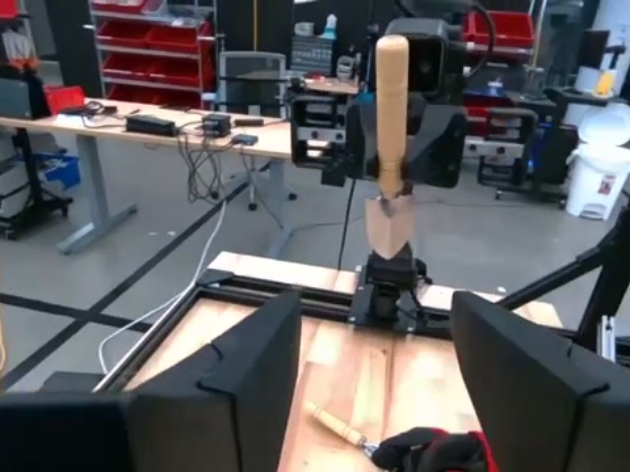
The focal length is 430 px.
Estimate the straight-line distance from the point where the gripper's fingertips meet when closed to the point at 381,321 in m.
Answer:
0.698

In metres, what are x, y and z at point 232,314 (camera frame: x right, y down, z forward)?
(-0.156, 0.150, 0.824)

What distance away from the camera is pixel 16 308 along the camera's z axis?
222.8cm

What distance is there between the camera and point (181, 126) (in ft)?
7.662

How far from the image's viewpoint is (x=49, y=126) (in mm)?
2301

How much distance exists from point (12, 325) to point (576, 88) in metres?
4.544

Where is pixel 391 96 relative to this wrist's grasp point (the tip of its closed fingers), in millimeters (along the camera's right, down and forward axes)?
(25, -96, 120)

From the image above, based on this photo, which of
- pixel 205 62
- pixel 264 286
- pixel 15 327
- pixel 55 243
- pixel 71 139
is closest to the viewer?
pixel 264 286

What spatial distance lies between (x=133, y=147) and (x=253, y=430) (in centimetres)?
513.9

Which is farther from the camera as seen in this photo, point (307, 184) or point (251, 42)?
point (251, 42)

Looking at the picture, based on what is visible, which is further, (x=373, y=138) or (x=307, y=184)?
(x=307, y=184)

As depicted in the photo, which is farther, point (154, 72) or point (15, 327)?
point (154, 72)

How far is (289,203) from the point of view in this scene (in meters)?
3.565

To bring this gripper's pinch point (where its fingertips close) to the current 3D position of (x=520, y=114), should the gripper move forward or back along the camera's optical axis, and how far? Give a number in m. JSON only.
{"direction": "forward", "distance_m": 0.197}

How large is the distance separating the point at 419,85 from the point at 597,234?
12.571ft

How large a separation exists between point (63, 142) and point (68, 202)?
1214mm

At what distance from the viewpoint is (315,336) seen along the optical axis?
0.773 metres

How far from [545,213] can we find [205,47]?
13.420 ft

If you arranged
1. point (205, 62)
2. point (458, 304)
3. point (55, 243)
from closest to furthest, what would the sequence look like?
point (458, 304) → point (55, 243) → point (205, 62)

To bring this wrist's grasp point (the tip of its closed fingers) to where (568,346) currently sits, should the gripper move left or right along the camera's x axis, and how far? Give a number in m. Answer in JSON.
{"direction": "right", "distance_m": 0.026}

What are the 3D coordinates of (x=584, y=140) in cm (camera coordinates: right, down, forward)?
(242.8, -85.7, 366.8)

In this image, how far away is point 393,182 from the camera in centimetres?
26.7

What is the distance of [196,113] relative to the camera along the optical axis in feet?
8.685

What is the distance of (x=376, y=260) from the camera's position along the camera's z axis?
0.751 m

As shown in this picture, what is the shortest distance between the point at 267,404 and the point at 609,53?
4.575m

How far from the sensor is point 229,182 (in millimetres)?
3794

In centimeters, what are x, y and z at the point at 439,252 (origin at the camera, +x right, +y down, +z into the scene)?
(88.4, 11.7, 297.6)
